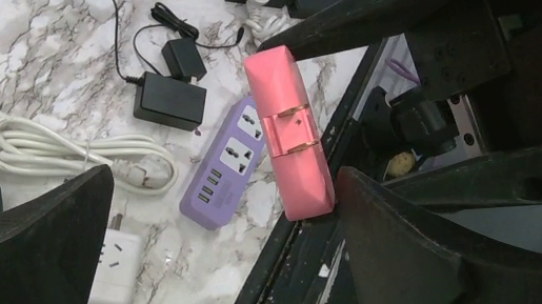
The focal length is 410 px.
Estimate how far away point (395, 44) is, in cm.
74.7
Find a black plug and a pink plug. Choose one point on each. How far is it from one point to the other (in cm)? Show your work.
Black plug: at (172, 102), depth ≈ 44.4 cm
Pink plug: at (275, 78), depth ≈ 14.4 cm
Gap across the image ≈ 8.7 cm
Depth gap = 44.4 − 14.4 = 30.0 cm
Straight-line distance = √(gap across the image² + depth gap²) = √(8.7² + 30.0²) = 31.2 cm
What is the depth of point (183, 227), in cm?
43.3
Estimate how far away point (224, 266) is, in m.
0.439
